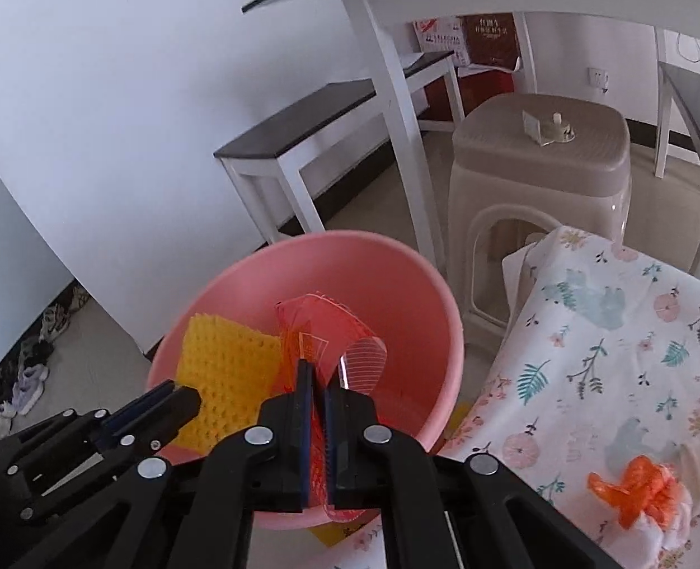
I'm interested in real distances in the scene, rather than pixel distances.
Euclidean distance the spot at column 153, row 79 to the spot at column 548, row 58 - 151.9 centimetres
the spot at column 372, row 156 vs the spot at column 546, row 298 closest - The spot at column 546, row 298
the spot at column 489, row 51 distance to camera - 113.1 centimetres
the spot at column 153, row 79/the spot at column 548, row 58 farther from lens - The spot at column 548, row 58
distance camera to the spot at column 476, row 262 - 58.1 centimetres
estimated depth of the spot at column 568, row 219 - 37.5 centimetres
